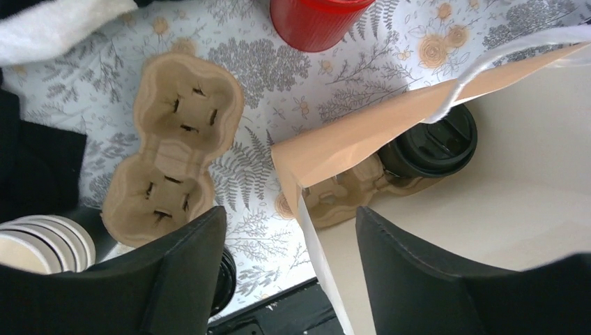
Of the point at 459,38 and the point at 527,165, the one with the larger depth is the point at 459,38.
The estimated depth of the point at 394,209 from the camera is 0.342 m.
From where the picture was taken, the point at 495,235 is about 0.238 m away.
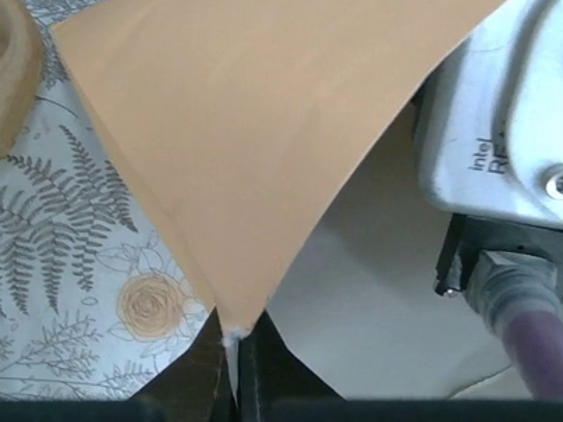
The estimated depth of the point at 461,36 from the camera is 0.093 m.
From where the picture was taken, the point at 293,110 is about 0.108 m away.
